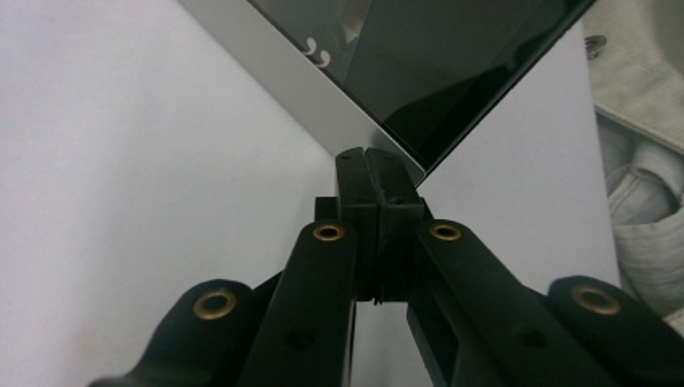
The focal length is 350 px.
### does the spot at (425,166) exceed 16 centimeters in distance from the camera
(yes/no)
No.

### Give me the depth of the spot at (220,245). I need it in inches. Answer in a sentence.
Along the camera's viewing axis, the spot at (220,245) is 4.6 inches out.

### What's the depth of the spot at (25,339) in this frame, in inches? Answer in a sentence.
The spot at (25,339) lies at roughly 4.2 inches from the camera.

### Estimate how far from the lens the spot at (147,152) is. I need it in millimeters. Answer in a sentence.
The range from the camera to the spot at (147,152) is 125 millimeters.

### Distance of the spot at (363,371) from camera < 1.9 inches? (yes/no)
No.

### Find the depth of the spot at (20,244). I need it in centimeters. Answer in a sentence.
The camera is separated from the spot at (20,244) by 11.5 centimeters.

